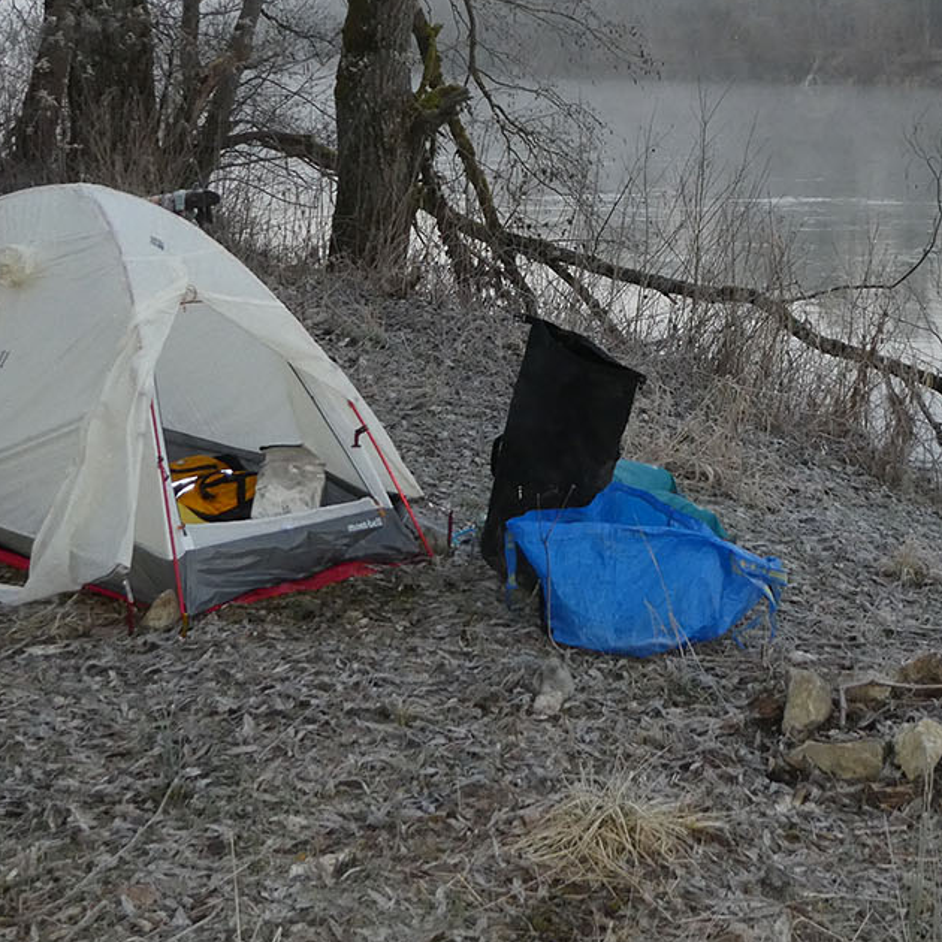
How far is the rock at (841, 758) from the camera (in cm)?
339.5
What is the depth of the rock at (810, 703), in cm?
356.8
